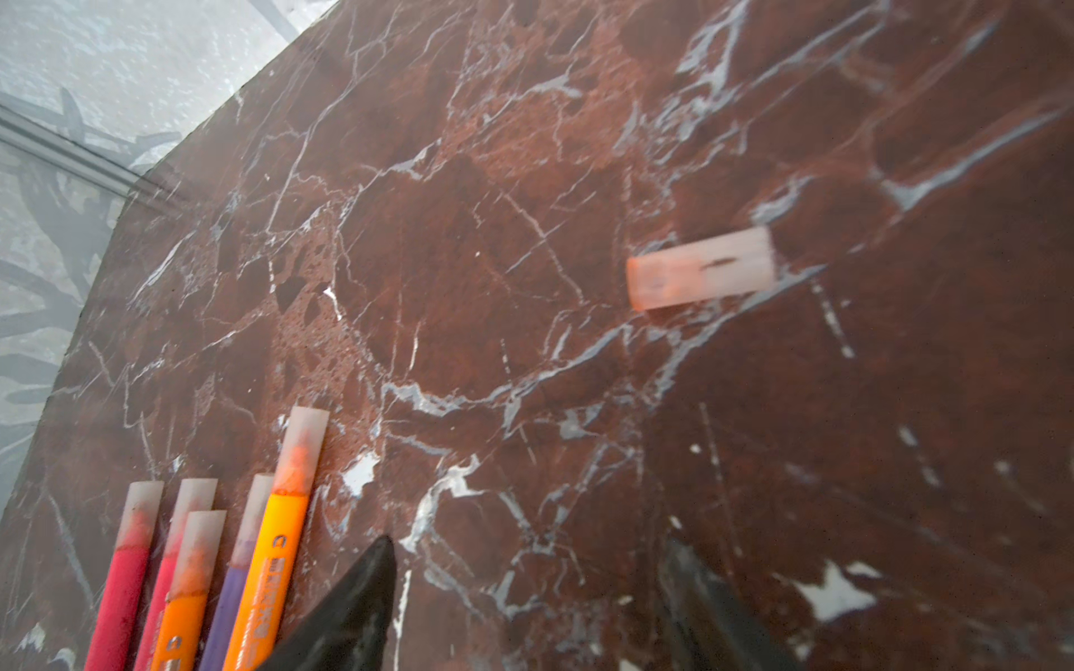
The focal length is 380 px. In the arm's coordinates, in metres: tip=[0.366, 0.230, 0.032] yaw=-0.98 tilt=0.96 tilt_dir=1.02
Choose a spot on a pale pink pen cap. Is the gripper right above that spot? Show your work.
Pale pink pen cap: at (263, 481)
Spot straight below the gripper: (557, 544)
Offset right in the picture: about -0.137 m
Offset up in the picture: about 0.018 m
Picture right, in the arm's axes = (cos(yaw), sin(yaw)) = (cos(-0.98), sin(-0.98)) = (0.557, -0.830)
Picture up, in the arm's axes = (-sin(yaw), cos(yaw)) = (0.830, 0.557)
Move = offset right * picture right + offset up * picture up = -0.137 * (0.557, -0.830) + 0.018 * (0.830, 0.557) = (-0.061, 0.124) m
Goal = tip + move = (0.366, 0.230) + (-0.061, 0.124) = (0.305, 0.354) m
Distance to move = sqrt((-0.061)^2 + 0.124^2) = 0.138 m
Lined up (within 0.02 m)? 0.138 >= 0.02, so no
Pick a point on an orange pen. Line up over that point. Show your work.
Orange pen: at (255, 630)
Spot straight below the gripper: (557, 544)
Offset right in the picture: about -0.129 m
Offset up in the picture: about -0.034 m
Picture right, in the arm's axes = (cos(yaw), sin(yaw)) = (cos(-0.98), sin(-0.98)) = (0.557, -0.830)
Picture up, in the arm's axes = (-sin(yaw), cos(yaw)) = (0.830, 0.557)
Move = offset right * picture right + offset up * picture up = -0.129 * (0.557, -0.830) + (-0.034) * (0.830, 0.557) = (-0.100, 0.088) m
Goal = tip + move = (0.366, 0.230) + (-0.100, 0.088) = (0.266, 0.318) m
Distance to move = sqrt((-0.100)^2 + 0.088^2) = 0.133 m
Lined up before the move (within 0.02 m)? 0.133 >= 0.02, so no
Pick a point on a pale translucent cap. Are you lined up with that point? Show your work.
Pale translucent cap: at (143, 492)
Spot straight below the gripper: (557, 544)
Offset right in the picture: about -0.272 m
Offset up in the picture: about 0.014 m
Picture right, in the arm's axes = (cos(yaw), sin(yaw)) = (cos(-0.98), sin(-0.98)) = (0.557, -0.830)
Picture up, in the arm's axes = (-sin(yaw), cos(yaw)) = (0.830, 0.557)
Move = offset right * picture right + offset up * picture up = -0.272 * (0.557, -0.830) + 0.014 * (0.830, 0.557) = (-0.140, 0.234) m
Goal = tip + move = (0.366, 0.230) + (-0.140, 0.234) = (0.226, 0.464) m
Distance to move = sqrt((-0.140)^2 + 0.234^2) = 0.273 m
Lined up (within 0.02 m)? 0.273 >= 0.02, so no
